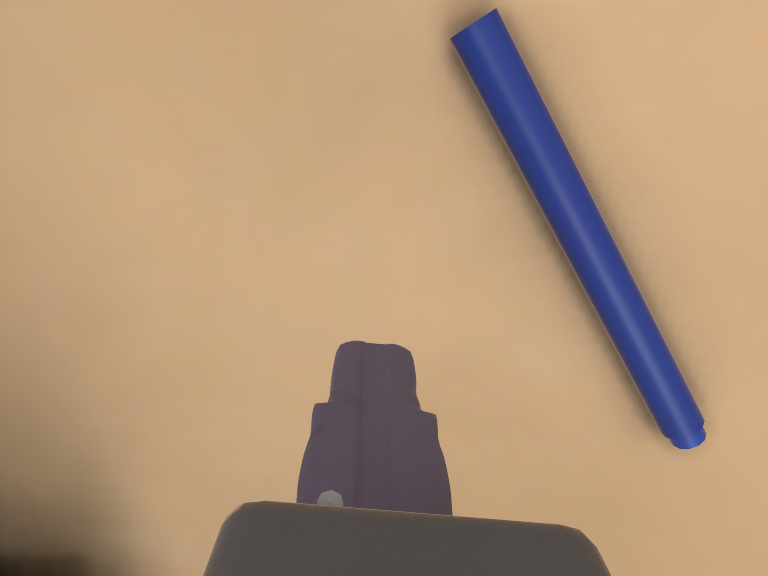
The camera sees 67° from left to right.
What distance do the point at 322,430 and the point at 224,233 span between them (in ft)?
0.490

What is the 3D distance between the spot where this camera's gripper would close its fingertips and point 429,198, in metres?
0.100

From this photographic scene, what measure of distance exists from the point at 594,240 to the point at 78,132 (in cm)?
21.1

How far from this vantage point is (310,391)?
270 millimetres

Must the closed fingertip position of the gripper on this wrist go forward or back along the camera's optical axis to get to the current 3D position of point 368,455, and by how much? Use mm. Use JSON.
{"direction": "back", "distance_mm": 56}

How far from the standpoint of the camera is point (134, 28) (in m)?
0.220

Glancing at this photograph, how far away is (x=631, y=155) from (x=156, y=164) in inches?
7.72

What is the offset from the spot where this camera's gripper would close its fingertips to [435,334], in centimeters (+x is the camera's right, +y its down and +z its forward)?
(2.7, -0.2, 9.5)

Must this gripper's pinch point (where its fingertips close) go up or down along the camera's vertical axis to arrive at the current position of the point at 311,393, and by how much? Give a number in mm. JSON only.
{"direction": "down", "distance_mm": 26}

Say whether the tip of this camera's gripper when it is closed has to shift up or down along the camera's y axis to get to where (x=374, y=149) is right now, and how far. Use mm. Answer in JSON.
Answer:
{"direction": "up", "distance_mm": 80}

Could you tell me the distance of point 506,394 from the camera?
0.272 meters

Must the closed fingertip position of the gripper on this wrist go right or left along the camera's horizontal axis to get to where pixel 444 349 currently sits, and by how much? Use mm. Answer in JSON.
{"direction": "right", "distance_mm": 31}

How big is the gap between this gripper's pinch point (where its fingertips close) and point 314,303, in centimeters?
9.5

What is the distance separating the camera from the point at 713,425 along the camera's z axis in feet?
0.918

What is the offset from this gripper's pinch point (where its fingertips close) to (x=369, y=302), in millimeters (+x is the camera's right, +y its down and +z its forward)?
(-3, -17, 90)

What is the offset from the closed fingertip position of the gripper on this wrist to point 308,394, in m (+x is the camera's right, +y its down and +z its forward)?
(-0.032, 0.026, 0.103)

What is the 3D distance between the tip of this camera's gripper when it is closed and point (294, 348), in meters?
0.103

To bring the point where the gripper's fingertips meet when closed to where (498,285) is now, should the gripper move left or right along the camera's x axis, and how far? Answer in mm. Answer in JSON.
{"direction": "right", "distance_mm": 54}

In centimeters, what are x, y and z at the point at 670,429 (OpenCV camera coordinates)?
(12.9, 6.4, 26.0)

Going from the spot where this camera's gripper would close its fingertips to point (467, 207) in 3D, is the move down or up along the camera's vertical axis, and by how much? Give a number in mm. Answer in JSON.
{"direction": "up", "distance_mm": 58}
